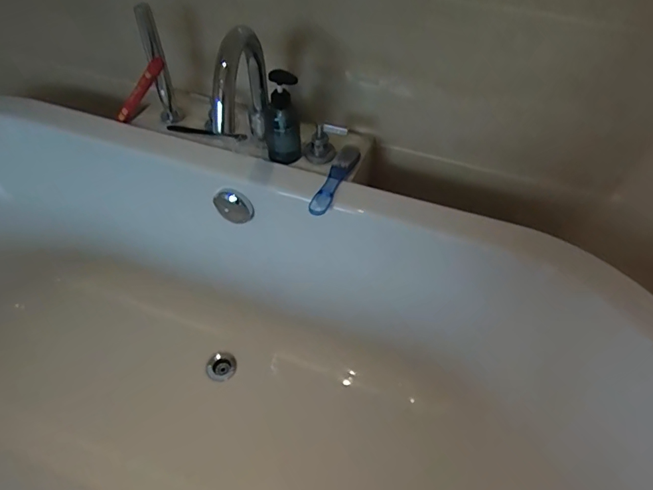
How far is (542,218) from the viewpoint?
1035mm

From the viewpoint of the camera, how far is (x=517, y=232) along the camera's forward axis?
78.9 centimetres

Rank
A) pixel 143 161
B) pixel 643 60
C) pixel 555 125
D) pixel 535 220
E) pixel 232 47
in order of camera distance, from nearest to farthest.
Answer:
1. pixel 232 47
2. pixel 643 60
3. pixel 555 125
4. pixel 143 161
5. pixel 535 220

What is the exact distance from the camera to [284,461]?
113.8cm

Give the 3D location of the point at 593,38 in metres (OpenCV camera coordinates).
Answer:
(0.408, -0.316, 0.707)

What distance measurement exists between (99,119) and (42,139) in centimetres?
11.4

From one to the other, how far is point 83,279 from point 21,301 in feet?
0.442

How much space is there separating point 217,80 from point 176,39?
9.99 inches

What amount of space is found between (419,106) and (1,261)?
963mm

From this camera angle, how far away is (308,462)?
1110 mm

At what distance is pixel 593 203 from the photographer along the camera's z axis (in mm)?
954

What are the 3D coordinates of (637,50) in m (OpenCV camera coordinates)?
(0.472, -0.296, 0.702)

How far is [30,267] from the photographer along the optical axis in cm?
106.0

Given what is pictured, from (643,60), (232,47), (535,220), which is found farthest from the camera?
(535,220)

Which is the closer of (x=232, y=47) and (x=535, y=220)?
(x=232, y=47)

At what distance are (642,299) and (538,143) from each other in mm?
349

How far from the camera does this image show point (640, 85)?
74.7 centimetres

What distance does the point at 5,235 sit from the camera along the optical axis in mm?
1014

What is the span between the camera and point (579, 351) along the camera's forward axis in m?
0.748

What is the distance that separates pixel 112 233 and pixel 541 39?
0.952 metres

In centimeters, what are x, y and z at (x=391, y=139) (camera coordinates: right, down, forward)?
(13.1, -21.3, 93.0)

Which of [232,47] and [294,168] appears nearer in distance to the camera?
[232,47]

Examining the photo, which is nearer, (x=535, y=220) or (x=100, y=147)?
(x=100, y=147)
